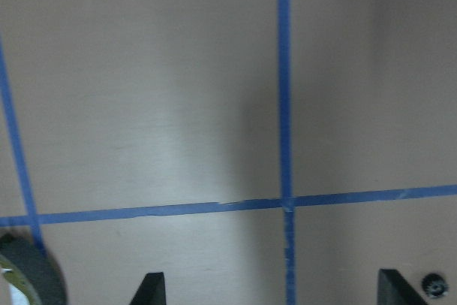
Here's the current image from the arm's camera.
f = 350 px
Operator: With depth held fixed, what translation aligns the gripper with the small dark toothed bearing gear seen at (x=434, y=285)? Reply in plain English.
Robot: The sideways and vertical offset from the gripper's axis to the small dark toothed bearing gear seen at (x=434, y=285) is 16.9 centimeters right and 8.7 centimeters down.
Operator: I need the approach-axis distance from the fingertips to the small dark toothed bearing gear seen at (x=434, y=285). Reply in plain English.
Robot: The small dark toothed bearing gear seen at (x=434, y=285) lies ahead of the gripper tips, along the gripper axis, by 16.3 centimeters.
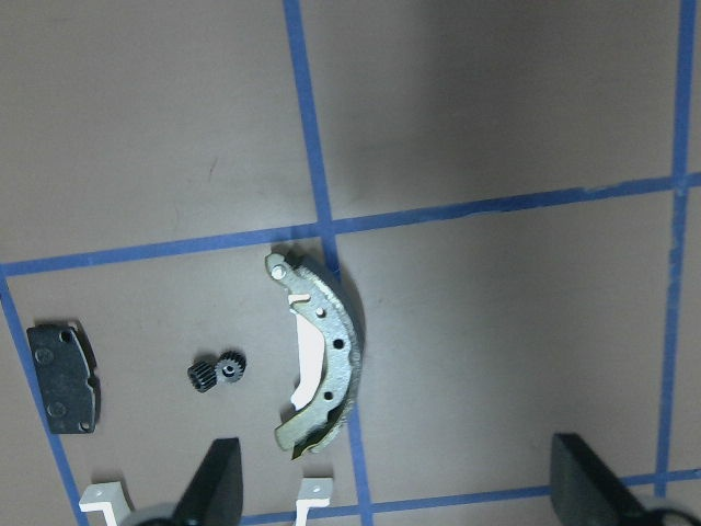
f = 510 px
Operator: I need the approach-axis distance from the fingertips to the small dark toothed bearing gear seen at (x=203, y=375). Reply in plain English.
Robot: The small dark toothed bearing gear seen at (x=203, y=375) lies ahead of the gripper tips, along the gripper axis, by 20.8 centimeters.
